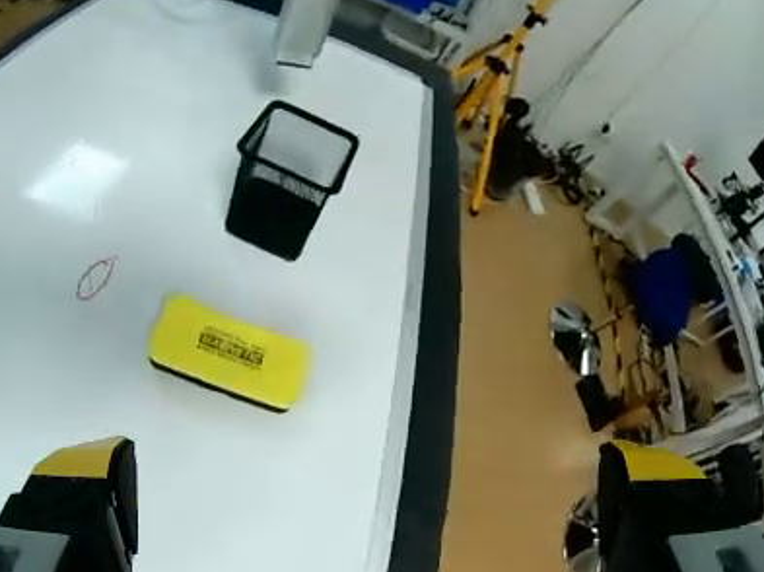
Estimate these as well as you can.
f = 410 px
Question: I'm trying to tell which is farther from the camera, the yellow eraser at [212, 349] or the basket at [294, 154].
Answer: basket

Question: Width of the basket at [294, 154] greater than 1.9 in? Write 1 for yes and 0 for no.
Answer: 1

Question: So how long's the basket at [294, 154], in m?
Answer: 0.115

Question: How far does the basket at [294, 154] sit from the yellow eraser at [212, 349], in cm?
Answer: 17.5

